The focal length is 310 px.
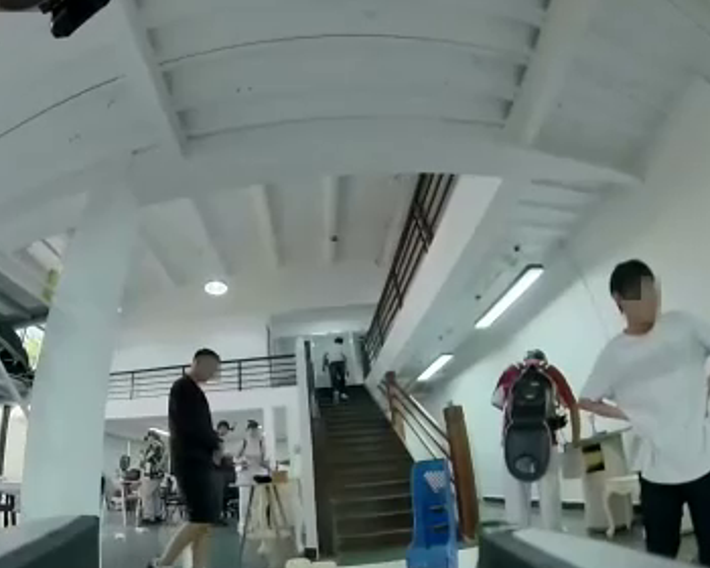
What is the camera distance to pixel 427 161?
1874 mm

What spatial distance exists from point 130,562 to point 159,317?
275.99 inches

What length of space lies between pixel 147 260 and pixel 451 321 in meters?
6.97

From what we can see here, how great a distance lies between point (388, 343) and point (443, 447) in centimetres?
205.8

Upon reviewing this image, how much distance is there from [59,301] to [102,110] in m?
1.11

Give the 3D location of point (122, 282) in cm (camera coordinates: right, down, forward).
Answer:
(-116.8, -7.1, 131.1)

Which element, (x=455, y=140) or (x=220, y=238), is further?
(x=220, y=238)

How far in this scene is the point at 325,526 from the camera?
210.2cm

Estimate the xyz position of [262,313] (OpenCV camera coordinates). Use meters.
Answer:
(-2.381, 0.710, 7.753)

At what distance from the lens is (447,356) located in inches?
181.91

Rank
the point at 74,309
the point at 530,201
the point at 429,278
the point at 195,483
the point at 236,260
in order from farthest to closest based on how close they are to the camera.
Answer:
the point at 236,260 > the point at 429,278 > the point at 530,201 > the point at 195,483 > the point at 74,309

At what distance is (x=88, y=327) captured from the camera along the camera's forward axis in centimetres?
98.5

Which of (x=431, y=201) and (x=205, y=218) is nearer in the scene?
(x=431, y=201)

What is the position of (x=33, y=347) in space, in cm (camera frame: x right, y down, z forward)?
(-750.5, 97.3, 470.8)

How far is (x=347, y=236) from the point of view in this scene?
25.746 ft

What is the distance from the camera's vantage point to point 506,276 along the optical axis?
347.8 cm

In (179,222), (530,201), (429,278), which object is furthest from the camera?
(179,222)

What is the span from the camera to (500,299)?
10.350 feet

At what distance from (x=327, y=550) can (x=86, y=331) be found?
2542 mm

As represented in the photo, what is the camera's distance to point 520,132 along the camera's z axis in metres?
1.87

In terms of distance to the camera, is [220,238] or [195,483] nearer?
[195,483]

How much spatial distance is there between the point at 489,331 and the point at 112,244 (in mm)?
4434

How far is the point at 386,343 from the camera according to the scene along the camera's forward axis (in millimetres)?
5033
